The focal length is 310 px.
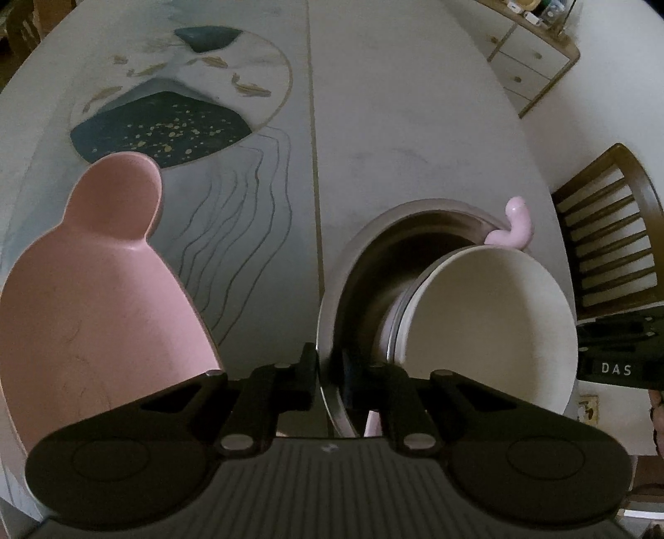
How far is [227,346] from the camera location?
19.2 centimetres

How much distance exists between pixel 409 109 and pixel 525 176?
16.4 cm

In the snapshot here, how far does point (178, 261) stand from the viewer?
7.87 inches

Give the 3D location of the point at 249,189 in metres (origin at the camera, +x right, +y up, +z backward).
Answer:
(-0.060, 0.067, -0.226)

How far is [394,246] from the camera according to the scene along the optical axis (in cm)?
17.6

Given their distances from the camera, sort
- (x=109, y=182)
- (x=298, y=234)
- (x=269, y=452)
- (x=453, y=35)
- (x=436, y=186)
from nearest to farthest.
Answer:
(x=269, y=452) < (x=109, y=182) < (x=298, y=234) < (x=436, y=186) < (x=453, y=35)

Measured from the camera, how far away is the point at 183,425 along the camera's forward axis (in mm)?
61

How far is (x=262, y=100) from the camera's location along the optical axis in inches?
10.03

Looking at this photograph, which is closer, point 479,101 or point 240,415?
point 240,415

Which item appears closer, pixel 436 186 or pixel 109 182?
pixel 109 182

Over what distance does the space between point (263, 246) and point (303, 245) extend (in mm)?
28

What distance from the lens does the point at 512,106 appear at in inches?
14.04

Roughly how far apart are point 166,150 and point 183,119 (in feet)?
0.123

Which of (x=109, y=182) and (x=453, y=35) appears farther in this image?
(x=453, y=35)

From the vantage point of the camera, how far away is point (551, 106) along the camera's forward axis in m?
0.806

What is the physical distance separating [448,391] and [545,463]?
0.039 meters

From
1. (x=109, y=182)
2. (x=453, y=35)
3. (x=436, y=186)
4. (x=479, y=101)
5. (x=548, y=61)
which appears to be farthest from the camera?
(x=548, y=61)

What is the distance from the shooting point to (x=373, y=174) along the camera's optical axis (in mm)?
255

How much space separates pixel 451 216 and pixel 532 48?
3.371ft

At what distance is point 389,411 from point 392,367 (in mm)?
32

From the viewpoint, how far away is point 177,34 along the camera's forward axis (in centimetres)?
26.6

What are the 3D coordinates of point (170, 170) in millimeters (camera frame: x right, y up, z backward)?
(-127, 86, -216)

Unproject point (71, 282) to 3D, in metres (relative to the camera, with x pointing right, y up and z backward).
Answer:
(-0.160, -0.004, -0.144)
